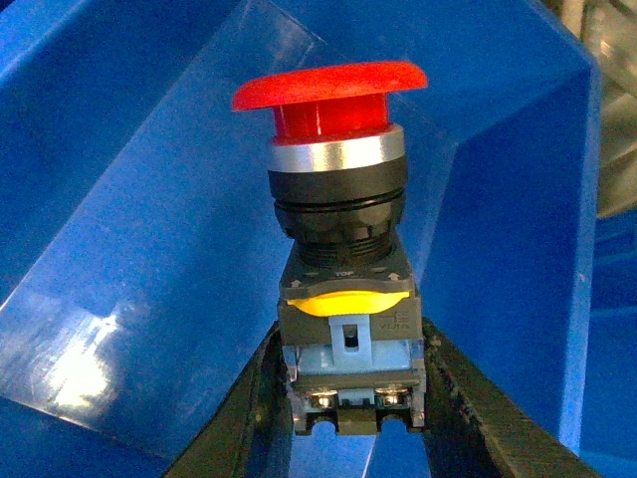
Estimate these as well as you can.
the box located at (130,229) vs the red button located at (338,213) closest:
red button
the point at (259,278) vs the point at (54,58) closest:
point at (54,58)
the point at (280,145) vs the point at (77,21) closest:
point at (280,145)
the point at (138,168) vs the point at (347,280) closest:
point at (347,280)
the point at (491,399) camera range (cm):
6.9
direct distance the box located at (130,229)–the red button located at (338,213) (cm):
28.3
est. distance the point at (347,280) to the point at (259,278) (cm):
27.7
